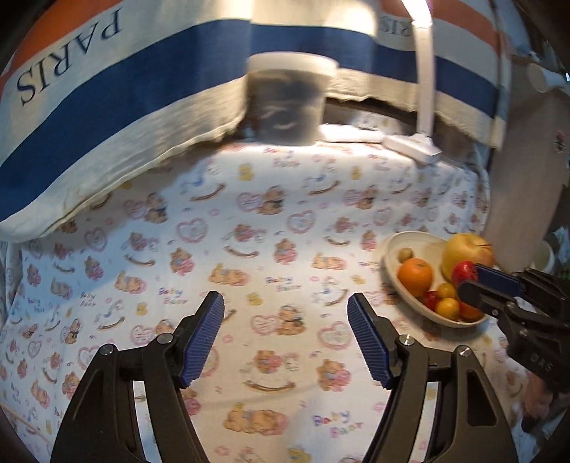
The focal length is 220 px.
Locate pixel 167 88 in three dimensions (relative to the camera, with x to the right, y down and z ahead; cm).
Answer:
(-9.2, -11.9, 12.5)

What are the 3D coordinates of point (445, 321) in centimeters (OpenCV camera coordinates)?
(17.5, 9.0, 17.5)

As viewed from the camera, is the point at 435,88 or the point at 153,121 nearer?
the point at 153,121

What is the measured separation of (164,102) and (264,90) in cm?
11.2

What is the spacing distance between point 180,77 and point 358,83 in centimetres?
23.4

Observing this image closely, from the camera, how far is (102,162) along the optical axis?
0.129m

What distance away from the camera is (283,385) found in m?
0.154

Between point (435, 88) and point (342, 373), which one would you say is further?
point (435, 88)

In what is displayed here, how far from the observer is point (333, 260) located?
0.962ft

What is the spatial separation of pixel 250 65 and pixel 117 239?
0.251 meters

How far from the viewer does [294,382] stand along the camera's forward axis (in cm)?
15.7

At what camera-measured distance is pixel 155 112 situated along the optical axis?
131 millimetres

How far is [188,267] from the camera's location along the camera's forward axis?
0.248m

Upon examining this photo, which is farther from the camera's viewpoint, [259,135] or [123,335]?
[259,135]

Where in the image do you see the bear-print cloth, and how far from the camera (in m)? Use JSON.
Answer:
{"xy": [228, 228], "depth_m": 0.248}

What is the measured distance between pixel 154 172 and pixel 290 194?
0.494 feet

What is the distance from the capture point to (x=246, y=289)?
24.3cm

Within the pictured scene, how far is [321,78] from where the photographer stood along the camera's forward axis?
18.5cm
